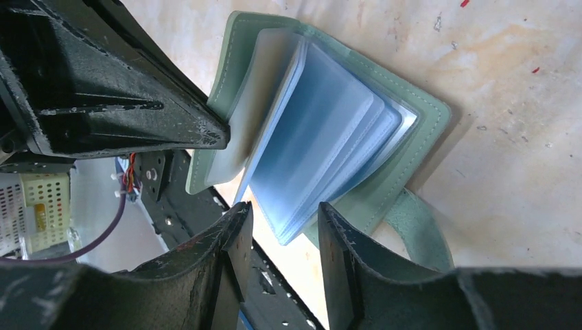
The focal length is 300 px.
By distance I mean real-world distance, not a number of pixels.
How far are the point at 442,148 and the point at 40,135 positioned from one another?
17.6 cm

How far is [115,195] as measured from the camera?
0.46m

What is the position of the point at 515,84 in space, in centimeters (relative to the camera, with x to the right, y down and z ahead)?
(8.3, -3.0, 10.8)

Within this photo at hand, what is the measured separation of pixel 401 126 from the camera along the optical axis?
130 mm

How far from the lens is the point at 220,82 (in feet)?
0.47

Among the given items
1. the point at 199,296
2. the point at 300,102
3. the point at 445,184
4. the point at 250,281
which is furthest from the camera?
the point at 250,281

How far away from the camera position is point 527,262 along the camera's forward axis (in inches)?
4.43

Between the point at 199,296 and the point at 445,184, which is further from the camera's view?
the point at 445,184

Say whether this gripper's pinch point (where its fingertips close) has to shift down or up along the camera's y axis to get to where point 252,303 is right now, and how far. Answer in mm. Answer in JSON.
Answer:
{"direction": "down", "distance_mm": 90}

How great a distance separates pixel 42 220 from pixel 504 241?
2.897 feet

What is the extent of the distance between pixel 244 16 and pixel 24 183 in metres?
0.74

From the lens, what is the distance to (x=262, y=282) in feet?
0.75

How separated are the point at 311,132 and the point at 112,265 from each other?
51.4 centimetres

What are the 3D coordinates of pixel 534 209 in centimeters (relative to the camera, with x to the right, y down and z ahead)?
(9.1, 1.6, 10.9)

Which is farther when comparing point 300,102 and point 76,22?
point 300,102

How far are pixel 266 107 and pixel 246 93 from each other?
0.02 metres

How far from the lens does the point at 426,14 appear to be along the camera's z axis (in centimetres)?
12.6

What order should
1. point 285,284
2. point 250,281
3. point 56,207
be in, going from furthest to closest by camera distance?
1. point 56,207
2. point 250,281
3. point 285,284

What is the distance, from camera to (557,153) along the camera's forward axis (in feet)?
0.34

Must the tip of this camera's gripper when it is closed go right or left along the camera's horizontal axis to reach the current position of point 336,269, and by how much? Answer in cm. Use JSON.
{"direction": "right", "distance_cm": 1.7}

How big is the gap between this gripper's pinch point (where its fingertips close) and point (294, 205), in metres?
0.01

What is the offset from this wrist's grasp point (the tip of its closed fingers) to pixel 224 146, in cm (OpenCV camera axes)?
(-3.1, -3.1, 0.7)

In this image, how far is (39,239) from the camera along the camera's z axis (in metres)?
0.70

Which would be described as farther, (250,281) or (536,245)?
(250,281)

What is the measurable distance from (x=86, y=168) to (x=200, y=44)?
18.09 inches

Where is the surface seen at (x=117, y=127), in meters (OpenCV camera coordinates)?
(-0.084, -0.019, 0.142)

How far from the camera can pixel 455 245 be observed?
0.13 metres
